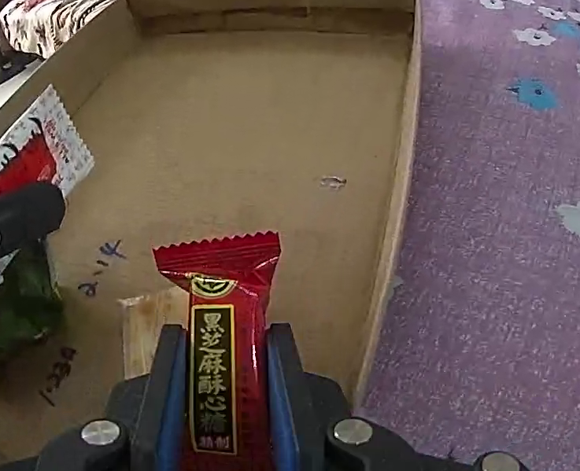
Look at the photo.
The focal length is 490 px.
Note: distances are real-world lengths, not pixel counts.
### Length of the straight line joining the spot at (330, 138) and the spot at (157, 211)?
8.3 cm

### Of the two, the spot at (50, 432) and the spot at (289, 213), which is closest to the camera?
The spot at (50, 432)

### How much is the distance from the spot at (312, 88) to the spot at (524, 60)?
12.6 cm

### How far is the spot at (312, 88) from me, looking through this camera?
24.5 cm

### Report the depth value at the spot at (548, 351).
13.9 cm

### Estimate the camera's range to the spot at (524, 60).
24.1 cm

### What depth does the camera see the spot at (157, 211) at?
20.0 cm

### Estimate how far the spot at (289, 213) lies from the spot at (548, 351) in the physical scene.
11.0 cm

